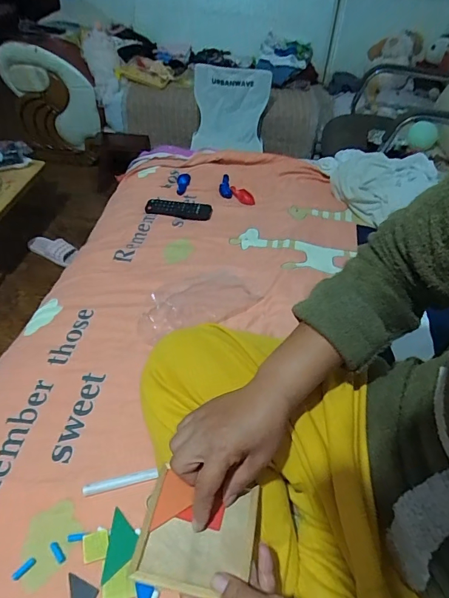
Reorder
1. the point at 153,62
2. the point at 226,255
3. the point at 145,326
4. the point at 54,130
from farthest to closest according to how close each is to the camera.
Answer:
the point at 54,130
the point at 153,62
the point at 226,255
the point at 145,326

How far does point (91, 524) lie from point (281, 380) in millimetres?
331

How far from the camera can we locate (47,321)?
750mm

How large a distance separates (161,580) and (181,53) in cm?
227.4

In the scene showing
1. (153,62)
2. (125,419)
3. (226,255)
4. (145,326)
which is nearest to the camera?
(125,419)

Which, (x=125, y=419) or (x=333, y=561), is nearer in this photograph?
(x=333, y=561)

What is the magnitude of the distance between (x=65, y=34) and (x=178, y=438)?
2190 millimetres

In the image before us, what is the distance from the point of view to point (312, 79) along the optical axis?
197.9cm

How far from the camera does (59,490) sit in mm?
529

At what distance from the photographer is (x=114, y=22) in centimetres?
190.1

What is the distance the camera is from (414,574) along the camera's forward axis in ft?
1.099

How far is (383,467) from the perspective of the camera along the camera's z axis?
0.401 metres

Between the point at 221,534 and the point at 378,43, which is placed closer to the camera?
the point at 221,534

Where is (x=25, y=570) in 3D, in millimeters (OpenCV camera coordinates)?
(-239, 326, 463)

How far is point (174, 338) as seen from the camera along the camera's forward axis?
498 mm

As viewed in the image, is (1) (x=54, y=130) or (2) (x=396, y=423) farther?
(1) (x=54, y=130)

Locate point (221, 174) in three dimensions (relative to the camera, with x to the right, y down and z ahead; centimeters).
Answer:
(-0.8, -36.6, 113.7)

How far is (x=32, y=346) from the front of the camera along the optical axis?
0.708 metres

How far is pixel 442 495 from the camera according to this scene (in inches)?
13.03

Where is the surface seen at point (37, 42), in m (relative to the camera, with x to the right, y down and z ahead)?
(-0.891, -1.227, 1.840)

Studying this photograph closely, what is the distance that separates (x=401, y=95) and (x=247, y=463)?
220.9cm

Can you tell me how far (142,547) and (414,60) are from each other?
8.138 feet

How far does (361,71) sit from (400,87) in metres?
0.259
